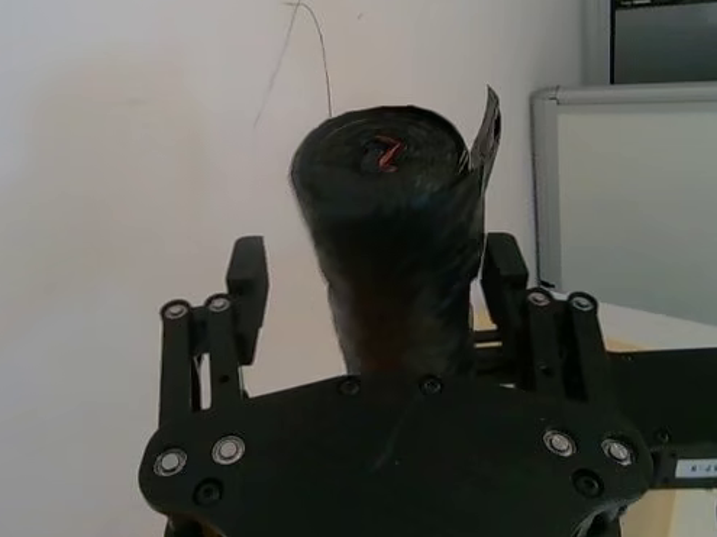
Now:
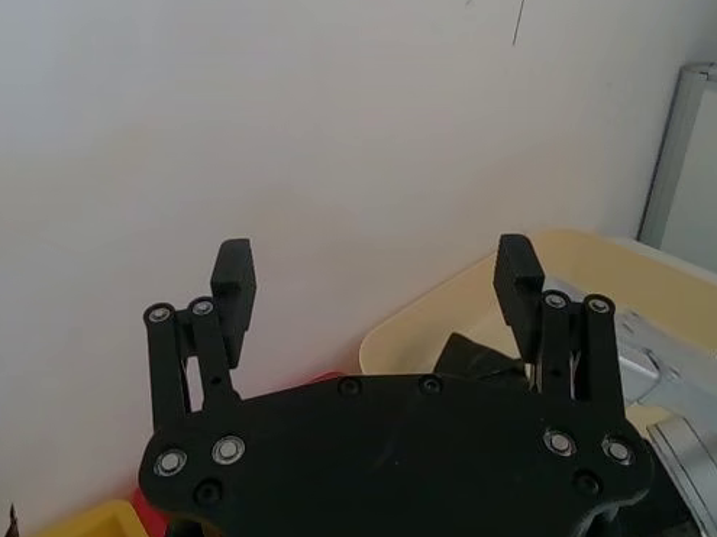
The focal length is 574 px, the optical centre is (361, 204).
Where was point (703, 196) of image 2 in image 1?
[587, 219]
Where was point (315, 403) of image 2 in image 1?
on the gripper
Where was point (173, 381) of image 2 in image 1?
on the gripper
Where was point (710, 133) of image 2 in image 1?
[576, 157]
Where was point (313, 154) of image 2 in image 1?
[85, 377]
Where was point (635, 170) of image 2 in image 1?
[514, 212]
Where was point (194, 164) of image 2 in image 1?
out of view
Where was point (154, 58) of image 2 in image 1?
out of view
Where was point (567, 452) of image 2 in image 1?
on the gripper
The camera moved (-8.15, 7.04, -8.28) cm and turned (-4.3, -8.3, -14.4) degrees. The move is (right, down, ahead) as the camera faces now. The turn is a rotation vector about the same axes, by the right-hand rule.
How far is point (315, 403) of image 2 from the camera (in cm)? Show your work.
In image 1: it moves with the camera, so can't triangulate
Estimated depth ≈ 11.1 cm
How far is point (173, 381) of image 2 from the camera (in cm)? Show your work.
In image 1: it moves with the camera, so can't triangulate
Estimated depth ≈ 13.1 cm
